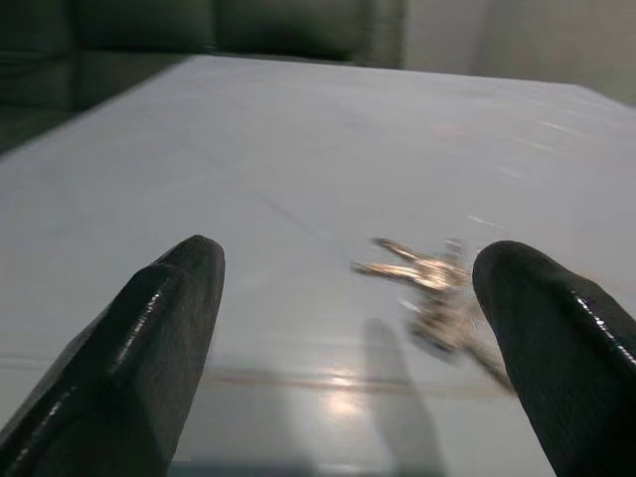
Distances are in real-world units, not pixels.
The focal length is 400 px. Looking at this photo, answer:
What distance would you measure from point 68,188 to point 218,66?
500 mm

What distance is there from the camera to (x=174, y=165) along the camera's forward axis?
30.0 cm

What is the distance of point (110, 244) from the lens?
20.9 cm

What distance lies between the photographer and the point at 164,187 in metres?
0.27

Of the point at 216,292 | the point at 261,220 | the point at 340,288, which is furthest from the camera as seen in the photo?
the point at 261,220

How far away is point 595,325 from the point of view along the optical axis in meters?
0.06

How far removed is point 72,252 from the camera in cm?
20.1

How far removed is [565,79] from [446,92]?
51.0 cm

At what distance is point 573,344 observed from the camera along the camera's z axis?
6.6cm

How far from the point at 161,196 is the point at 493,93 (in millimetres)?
613

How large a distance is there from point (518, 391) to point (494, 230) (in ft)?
0.61

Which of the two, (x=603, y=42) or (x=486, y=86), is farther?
(x=603, y=42)

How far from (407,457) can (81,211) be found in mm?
216

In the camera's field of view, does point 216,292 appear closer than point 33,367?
Yes

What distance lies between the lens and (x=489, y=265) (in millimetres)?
96

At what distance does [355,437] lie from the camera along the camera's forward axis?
13.2 cm

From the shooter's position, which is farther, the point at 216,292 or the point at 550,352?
the point at 216,292

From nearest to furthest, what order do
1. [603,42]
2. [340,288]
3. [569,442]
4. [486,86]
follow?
[569,442]
[340,288]
[486,86]
[603,42]

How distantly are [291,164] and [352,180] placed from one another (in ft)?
0.17

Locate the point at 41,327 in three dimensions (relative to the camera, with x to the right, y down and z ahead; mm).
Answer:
(-111, 36, 160)

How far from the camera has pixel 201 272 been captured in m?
0.08

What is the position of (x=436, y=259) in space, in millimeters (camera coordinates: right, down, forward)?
(64, 12, 218)

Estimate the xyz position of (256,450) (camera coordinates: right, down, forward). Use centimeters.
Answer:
(-1.9, 6.6, 12.5)
